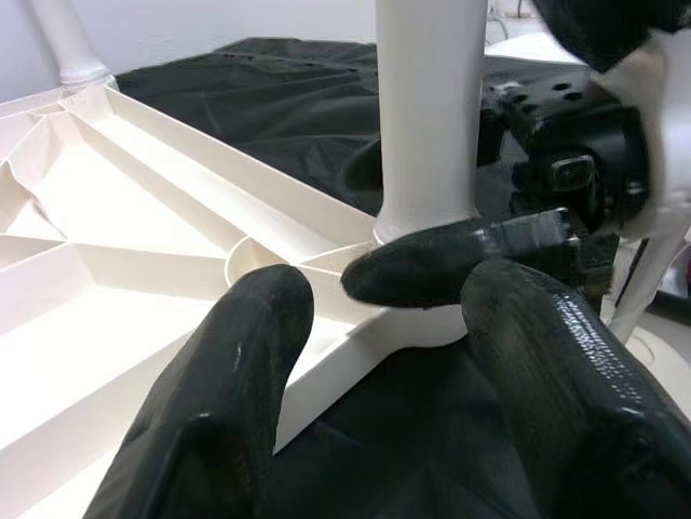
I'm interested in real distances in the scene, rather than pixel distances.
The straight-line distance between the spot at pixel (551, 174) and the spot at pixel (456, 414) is 3.5 inches.
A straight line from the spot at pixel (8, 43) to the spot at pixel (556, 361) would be 21.4 inches long.
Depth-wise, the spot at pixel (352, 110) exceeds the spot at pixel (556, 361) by 12.5 inches.
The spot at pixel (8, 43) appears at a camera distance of 16.1 inches.
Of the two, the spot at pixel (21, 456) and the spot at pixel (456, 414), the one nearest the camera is the spot at pixel (21, 456).
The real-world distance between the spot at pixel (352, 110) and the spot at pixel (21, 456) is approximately 13.1 inches.
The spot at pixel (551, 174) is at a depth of 5.5 inches.
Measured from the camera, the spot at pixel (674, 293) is 37.5 inches away.
